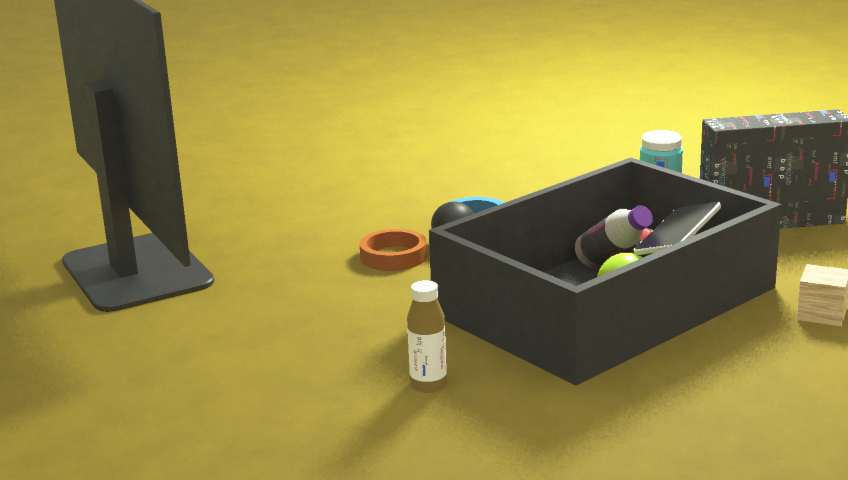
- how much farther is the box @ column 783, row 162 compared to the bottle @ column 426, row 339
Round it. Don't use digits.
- thirty-nine centimetres
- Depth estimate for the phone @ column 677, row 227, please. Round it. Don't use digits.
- one hundred seventy centimetres
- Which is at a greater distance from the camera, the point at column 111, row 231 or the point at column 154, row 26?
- the point at column 111, row 231
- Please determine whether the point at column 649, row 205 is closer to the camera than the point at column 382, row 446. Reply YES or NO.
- NO
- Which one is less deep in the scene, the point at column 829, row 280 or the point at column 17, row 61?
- the point at column 829, row 280
